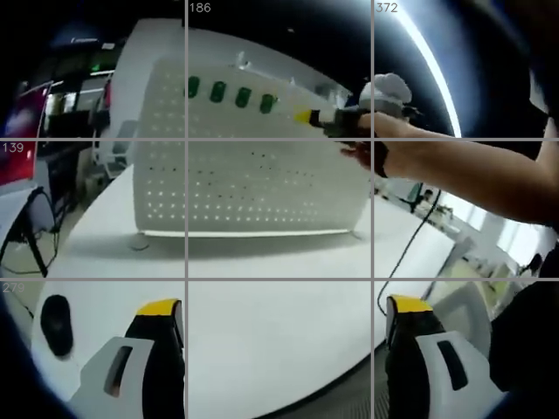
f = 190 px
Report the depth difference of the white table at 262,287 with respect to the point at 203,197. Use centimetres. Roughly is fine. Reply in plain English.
I'd say -5 centimeters.
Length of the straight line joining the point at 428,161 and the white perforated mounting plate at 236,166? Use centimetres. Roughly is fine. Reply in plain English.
~34 centimeters
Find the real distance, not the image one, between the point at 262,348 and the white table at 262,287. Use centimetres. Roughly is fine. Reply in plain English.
About 12 centimeters apart.
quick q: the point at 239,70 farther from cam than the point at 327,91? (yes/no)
no
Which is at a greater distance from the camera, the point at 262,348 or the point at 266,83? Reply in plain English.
The point at 266,83, it's more distant.
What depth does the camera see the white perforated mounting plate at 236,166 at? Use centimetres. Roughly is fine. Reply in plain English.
I'd say 37 centimeters.
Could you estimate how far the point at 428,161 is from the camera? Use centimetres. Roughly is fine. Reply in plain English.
About 15 centimeters from the camera.
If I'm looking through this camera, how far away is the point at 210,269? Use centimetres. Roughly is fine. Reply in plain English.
The point at 210,269 sits about 32 centimeters away.
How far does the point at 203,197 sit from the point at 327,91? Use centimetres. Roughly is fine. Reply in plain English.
Roughly 323 centimeters in a straight line.
